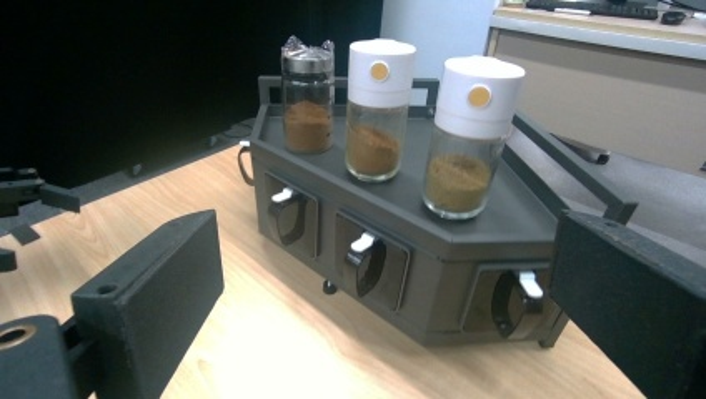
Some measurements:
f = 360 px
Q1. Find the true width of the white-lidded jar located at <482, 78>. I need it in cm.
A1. 5.5 cm

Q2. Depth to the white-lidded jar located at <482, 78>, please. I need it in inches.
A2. 10.2 in

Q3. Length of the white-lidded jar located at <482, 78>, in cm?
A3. 13.8 cm

